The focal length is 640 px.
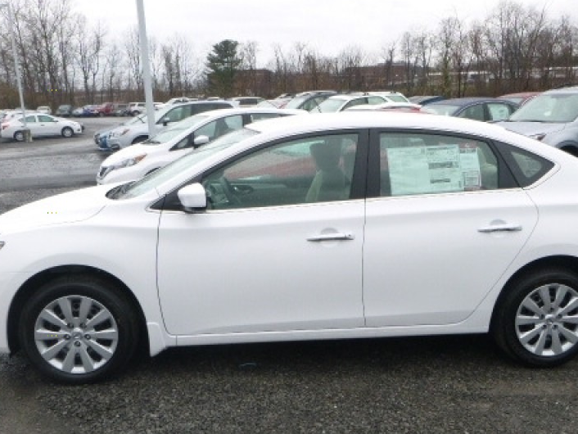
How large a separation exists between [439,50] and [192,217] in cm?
4095

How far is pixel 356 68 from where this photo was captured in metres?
48.2

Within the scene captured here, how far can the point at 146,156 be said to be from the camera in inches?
436

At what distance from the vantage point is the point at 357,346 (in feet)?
15.3

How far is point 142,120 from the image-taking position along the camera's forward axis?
71.2ft

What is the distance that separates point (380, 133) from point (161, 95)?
72.8m

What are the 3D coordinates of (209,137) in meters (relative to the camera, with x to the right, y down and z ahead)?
(-1.43, -1.41, 11.62)

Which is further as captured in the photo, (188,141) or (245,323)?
(188,141)

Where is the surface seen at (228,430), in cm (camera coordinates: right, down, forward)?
(-34, 119, 355)

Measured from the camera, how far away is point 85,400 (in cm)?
394

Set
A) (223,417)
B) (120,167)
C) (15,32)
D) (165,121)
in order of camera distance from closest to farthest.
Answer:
(223,417) → (120,167) → (165,121) → (15,32)

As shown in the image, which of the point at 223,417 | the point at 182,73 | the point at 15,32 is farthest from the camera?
the point at 182,73

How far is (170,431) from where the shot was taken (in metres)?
3.55

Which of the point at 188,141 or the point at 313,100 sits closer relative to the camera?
the point at 188,141

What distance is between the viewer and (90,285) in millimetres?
3988

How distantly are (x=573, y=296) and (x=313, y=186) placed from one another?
1852 mm

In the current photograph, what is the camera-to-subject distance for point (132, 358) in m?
4.39

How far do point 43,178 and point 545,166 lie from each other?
1468 centimetres

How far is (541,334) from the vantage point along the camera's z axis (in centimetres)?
416

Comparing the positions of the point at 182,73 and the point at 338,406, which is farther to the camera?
the point at 182,73

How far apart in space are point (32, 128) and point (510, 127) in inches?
1177

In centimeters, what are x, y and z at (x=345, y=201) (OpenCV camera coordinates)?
(36, -10, 406)

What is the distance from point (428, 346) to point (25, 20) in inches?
2644
